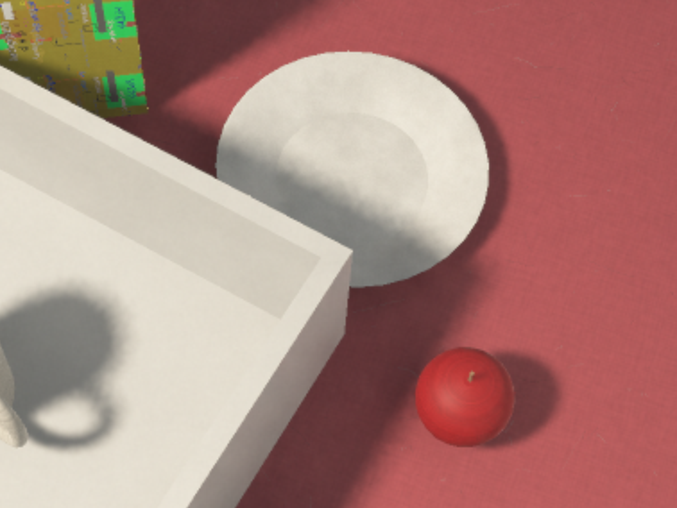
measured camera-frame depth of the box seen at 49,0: 91.8 cm.
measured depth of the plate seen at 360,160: 103.2 cm.
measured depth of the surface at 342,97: 105.0 cm.
